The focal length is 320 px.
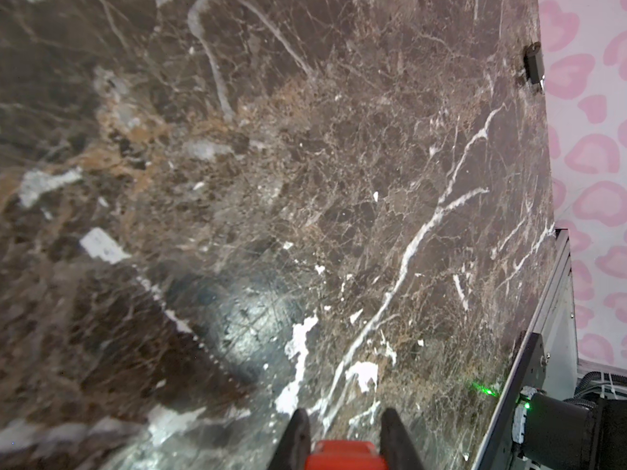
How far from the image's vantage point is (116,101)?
0.098 m

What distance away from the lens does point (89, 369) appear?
0.311ft

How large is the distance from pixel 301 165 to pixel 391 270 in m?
0.082

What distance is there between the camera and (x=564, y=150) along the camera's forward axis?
1.489ft

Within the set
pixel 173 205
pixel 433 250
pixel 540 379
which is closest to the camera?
pixel 173 205

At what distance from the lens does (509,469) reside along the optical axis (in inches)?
11.81

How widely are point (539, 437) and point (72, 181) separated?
39.6 cm

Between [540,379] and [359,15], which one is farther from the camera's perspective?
[540,379]

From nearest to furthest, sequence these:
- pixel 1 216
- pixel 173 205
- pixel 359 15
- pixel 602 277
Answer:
pixel 1 216 < pixel 173 205 < pixel 359 15 < pixel 602 277

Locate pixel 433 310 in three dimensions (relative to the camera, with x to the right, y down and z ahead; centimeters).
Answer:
(8.4, 4.9, 21.6)

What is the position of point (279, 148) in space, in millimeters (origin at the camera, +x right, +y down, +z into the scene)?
(-13, -33, 132)

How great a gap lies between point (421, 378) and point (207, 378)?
151mm

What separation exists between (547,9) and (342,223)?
0.470 meters

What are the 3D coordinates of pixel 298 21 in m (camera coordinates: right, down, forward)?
(-0.005, -0.084, 0.137)

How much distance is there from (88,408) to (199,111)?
9.0 cm

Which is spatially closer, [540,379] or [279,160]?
[279,160]

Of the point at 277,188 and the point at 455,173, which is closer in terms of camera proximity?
the point at 277,188

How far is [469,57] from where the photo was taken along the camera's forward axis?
23.9 cm

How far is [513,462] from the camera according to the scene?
12.04 inches

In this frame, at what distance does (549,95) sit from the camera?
0.438 m

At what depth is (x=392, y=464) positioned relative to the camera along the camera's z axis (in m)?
0.066

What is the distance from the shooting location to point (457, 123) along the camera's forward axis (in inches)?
9.06

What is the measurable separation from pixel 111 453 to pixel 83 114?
9.0 cm
